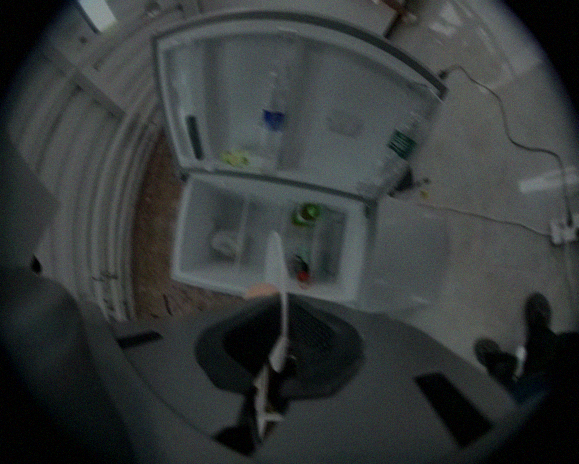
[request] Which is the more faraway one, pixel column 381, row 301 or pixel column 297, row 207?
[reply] pixel column 297, row 207
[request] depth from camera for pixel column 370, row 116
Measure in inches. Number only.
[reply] 9.8
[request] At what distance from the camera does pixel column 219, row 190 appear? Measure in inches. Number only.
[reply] 26.3
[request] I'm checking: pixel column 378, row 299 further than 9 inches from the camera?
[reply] yes
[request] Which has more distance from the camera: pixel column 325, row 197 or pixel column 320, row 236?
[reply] pixel column 320, row 236
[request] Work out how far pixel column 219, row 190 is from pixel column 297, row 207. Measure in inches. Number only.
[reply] 17.4
